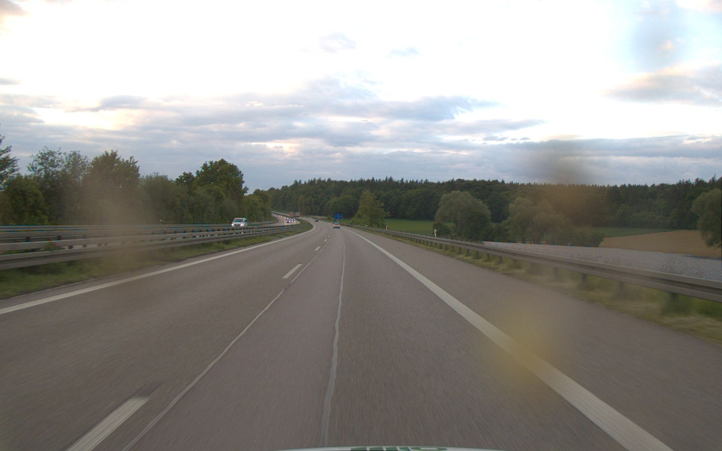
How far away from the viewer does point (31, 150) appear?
55.6 m

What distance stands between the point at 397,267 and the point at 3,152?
132 ft

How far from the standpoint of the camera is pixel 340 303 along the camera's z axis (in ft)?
37.9

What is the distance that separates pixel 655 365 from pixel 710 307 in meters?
6.37

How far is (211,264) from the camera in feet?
69.3

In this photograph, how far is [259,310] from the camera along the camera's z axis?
10484mm

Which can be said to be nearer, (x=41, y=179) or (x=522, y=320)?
(x=522, y=320)

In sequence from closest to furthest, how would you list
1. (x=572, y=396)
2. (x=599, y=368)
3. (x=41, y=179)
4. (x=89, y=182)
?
(x=572, y=396) → (x=599, y=368) → (x=41, y=179) → (x=89, y=182)

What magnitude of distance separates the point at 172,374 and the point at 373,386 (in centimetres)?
200

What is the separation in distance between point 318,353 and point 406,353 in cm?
102

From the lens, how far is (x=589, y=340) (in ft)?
26.6

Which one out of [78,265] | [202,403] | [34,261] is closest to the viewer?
[202,403]

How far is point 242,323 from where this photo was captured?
913cm

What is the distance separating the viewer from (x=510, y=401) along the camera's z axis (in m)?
5.27

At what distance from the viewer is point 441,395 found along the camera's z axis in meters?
5.39

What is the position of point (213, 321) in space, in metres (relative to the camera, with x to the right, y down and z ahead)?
(-2.35, 1.45, 9.29)

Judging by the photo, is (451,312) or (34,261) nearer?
(451,312)

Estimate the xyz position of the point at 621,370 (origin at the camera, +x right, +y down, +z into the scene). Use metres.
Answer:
(2.69, 1.49, 6.40)

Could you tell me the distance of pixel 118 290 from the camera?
42.9 ft

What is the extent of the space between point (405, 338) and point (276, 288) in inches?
249

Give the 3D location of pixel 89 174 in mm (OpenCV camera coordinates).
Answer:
(-29023, -4762, 63544)

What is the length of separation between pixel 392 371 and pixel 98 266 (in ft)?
44.8

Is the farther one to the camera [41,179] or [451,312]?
[41,179]
